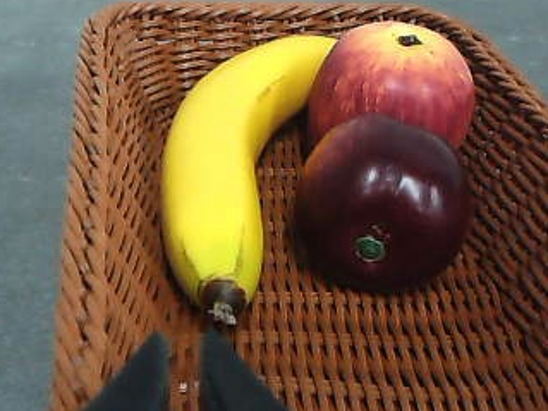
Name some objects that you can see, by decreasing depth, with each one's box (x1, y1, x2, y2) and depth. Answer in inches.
dark red apple: [307, 22, 474, 148], 12.5 in
dark red apple: [294, 113, 472, 291], 10.7 in
yellow banana: [161, 34, 335, 325], 10.6 in

